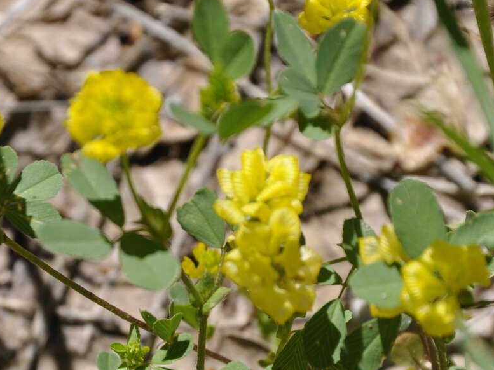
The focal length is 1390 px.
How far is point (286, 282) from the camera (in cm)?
18.2
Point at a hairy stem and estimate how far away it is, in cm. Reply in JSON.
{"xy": [200, 367], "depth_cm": 20.1}
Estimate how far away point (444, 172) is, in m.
0.293
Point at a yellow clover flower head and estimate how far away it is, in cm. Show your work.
Location: (274, 266)
Edge pixels: (257, 221), (292, 316)
Size in pixels = √((292 - 257)² + (316 - 221)²) = 101 px
True size ≈ 1.3 cm
Distance from the camera = focal length × true size / size in pixels = 1390 × 1.3 / 101 = 17.9 cm
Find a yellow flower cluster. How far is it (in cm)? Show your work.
Location: (269, 234)
Edge pixels: (253, 148), (285, 323)
Size in pixels = √((285 - 253)² + (323 - 148)²) = 178 px
True size ≈ 2.3 cm
Distance from the camera = focal length × true size / size in pixels = 1390 × 2.3 / 178 = 18.0 cm
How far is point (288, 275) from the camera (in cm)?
18.1
